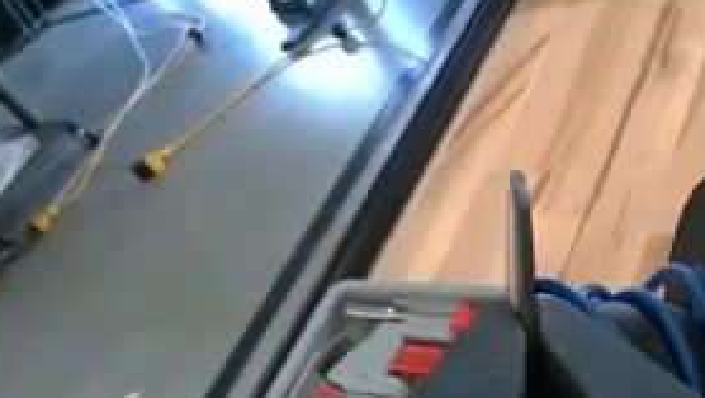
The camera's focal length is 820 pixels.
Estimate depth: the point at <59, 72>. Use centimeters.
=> 430.5 centimeters.
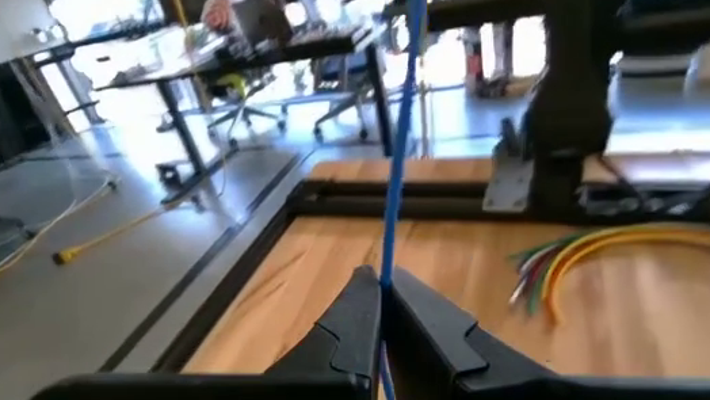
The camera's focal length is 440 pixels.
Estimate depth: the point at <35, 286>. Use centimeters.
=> 208.7 centimeters.
